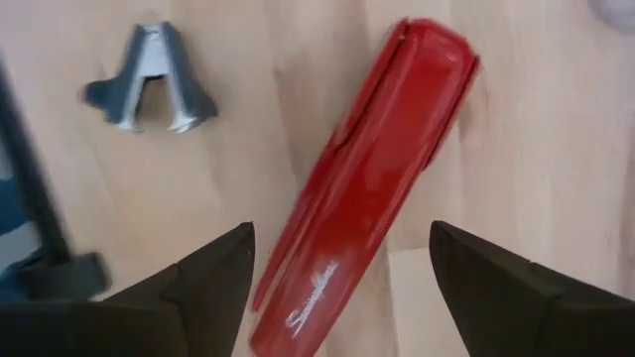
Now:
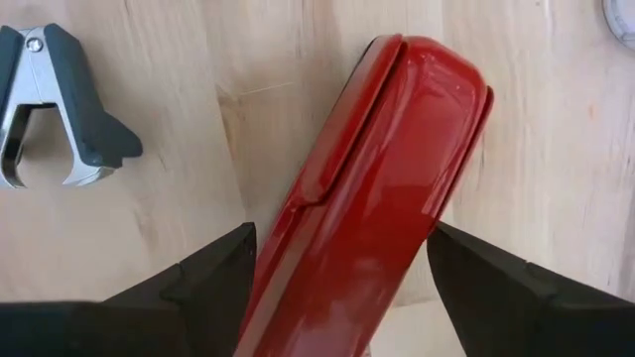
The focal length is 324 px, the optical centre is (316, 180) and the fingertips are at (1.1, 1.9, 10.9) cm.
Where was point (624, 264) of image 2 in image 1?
[624, 223]
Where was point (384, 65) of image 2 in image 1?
[393, 42]
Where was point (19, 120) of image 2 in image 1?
[141, 87]
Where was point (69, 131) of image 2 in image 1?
[173, 93]
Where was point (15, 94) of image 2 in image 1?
[140, 69]
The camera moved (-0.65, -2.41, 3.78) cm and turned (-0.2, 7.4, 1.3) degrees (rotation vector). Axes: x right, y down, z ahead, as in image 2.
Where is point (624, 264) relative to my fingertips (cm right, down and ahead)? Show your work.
Match in image 1: (624, 223)
Lens distortion: small
Without the rotation = (624, 223) rotated by (0.2, -7.4, -1.3) degrees = (553, 212)
Parallax in x = 553 − 624 = -71 px
Pixels from centre = 553 − 316 = 237 px
Depth = (focal length × move right − pixels from centre × move ahead) / parallax = (324 × (-0.65) − 237 × 3.78) / (-71) = (-210.6 − 895.86) / (-71) = -1106.46 / (-71) = 15.6 cm
Right of the camera ≈ 15.1 cm
Down from the camera ≈ 4.1 cm
Offset = (right, down, depth) − fingertips = (15.1, 4.1, 15.6) − (1.1, 1.9, 10.9) = (14.0, 2.2, 4.7) cm
Would the fingertips close on that exact spot? no
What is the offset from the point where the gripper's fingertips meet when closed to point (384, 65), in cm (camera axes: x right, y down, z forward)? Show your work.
Match in image 1: (393, 42)
Lens distortion: small
Without the rotation = (393, 42) rotated by (0.2, -7.4, -1.3) degrees = (347, 42)
Parallax in x = 347 − 384 = -37 px
Pixels from centre = 347 − 316 = 31 px
Depth = (focal length × move right − pixels from centre × move ahead) / parallax = (324 × (-0.65) − 31 × 3.78) / (-37) = (-210.6 − 117.18) / (-37) = -327.78 / (-37) = 8.9 cm
Right of the camera = (x − centre x) × depth / focal length = (384 − 316) × 8.9 / 324 = 1.9 cm
Down from the camera = (y − centre y) × depth / focal length = (65 − 180) × 8.9 / 324 = -3.2 cm
Offset = (right, down, depth) − fingertips = (1.9, -3.2, 8.9) − (1.1, 1.9, 10.9) = (0.8, -5.1, -2.0) cm
Would the fingertips close on that exact spot? no
